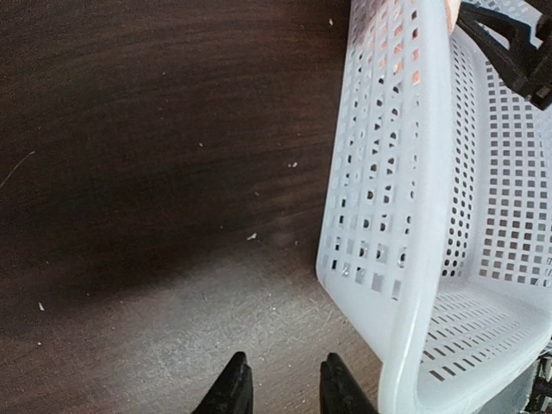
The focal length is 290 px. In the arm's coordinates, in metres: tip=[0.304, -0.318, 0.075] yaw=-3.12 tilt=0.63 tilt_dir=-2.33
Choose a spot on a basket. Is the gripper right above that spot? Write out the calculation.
Basket: pixel (434, 260)
Spot straight below the gripper: (231, 312)
Error right in the picture ≈ 0.020 m
Error up in the picture ≈ 0.042 m
Picture right, in the arm's axes = (cos(yaw), sin(yaw)) = (cos(-3.12), sin(-3.12)) = (-1.000, -0.022)
Picture up, in the arm's axes = (-sin(yaw), cos(yaw)) = (0.022, -1.000)
Move = error right · picture right + error up · picture up = 0.020 · (-1.000, -0.022) + 0.042 · (0.022, -1.000) = (-0.019, -0.042) m
Target = tip + move = (0.304, -0.318) + (-0.019, -0.042) = (0.285, -0.360) m
Length of the move = √((-0.019)² + (-0.042)²) = 0.046 m
Lined up (within 0.02 m)? 0.046 ≥ 0.02, so no
